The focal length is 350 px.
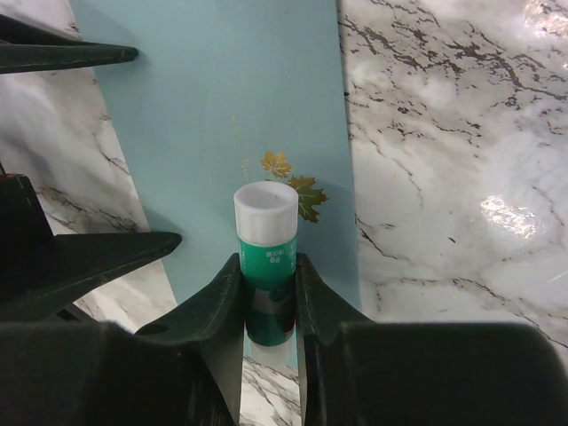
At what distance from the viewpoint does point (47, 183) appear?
204 mm

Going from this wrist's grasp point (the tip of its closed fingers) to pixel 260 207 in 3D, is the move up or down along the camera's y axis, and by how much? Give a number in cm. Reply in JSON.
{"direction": "up", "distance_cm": 2.2}

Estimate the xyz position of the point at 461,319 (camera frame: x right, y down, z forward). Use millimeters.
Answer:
(69, 41, 137)

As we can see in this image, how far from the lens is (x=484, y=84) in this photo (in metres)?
0.099

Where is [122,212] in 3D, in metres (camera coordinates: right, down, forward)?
(-0.089, -0.001, 0.189)

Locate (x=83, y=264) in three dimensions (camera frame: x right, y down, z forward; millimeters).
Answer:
(-94, 23, 161)

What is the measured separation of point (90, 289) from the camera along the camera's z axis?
15.6 cm

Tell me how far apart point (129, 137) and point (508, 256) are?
163 mm

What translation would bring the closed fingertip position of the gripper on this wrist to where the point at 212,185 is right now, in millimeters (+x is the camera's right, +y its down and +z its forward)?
(-27, -33, 6)

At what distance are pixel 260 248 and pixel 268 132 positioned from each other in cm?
4.9

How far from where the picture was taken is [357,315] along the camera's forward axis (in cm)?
8.2

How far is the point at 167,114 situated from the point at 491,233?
0.133 m

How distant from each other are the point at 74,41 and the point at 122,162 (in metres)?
0.055

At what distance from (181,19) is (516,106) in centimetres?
11.4

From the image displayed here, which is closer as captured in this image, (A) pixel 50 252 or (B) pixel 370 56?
(B) pixel 370 56

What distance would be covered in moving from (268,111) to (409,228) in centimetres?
6.7

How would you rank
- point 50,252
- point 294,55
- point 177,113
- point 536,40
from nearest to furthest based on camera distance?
point 536,40 < point 294,55 < point 177,113 < point 50,252

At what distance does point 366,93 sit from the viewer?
0.112m

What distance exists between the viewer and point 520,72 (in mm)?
94

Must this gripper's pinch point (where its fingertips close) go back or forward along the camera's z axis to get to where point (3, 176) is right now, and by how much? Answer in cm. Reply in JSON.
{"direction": "forward", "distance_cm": 2.1}

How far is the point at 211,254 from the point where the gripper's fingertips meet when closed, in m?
0.041

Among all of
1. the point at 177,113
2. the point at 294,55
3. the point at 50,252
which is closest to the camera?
the point at 294,55

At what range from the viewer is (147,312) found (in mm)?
226

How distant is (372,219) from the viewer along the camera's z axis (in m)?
0.132

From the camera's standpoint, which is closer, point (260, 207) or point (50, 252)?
point (260, 207)

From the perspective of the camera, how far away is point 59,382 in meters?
0.031

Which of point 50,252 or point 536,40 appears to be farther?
point 50,252
